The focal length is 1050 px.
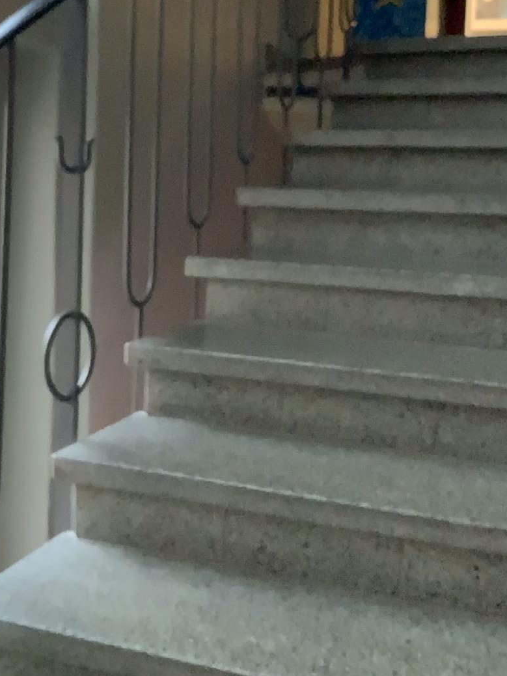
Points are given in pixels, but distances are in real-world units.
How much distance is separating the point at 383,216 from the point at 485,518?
1110 mm

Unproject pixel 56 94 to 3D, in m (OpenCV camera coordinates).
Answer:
(-0.49, -0.60, 2.55)

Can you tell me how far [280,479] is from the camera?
191 centimetres

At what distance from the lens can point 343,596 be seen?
5.97ft

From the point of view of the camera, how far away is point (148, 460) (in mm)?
1966

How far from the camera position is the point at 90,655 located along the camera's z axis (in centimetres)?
163

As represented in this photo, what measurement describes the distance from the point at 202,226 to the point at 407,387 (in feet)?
3.14

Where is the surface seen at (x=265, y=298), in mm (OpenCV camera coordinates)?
(29, -92, 2497)

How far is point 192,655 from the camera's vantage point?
1600 millimetres

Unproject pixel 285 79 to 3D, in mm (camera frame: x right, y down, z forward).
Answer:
(100, -786, 3165)

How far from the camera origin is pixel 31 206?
2.46 meters

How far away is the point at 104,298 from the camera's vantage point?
285 centimetres

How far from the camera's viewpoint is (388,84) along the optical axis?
322 cm

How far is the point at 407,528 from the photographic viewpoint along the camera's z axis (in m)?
1.79
